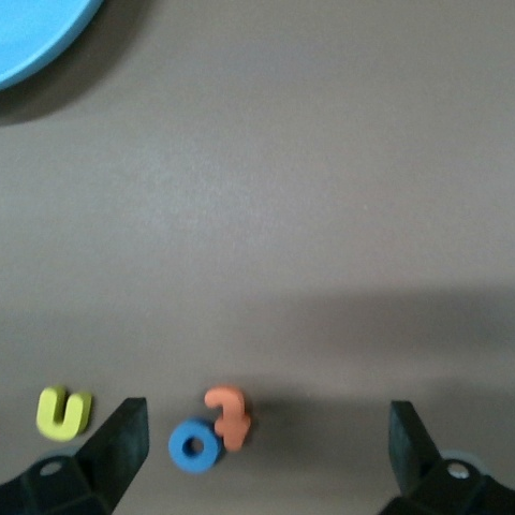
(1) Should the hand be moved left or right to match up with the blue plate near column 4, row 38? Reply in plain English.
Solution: The side of the gripper that the blue plate is on is the left.
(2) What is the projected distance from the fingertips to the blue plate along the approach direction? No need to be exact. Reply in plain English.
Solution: The forward distance from the fingertips along the tool axis to the blue plate is 58 mm.
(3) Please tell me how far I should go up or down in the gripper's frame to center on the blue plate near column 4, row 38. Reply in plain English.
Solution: The up/down move of the end effector in its own frame that lines it up with the blue plate near column 4, row 38 is 163 mm up.
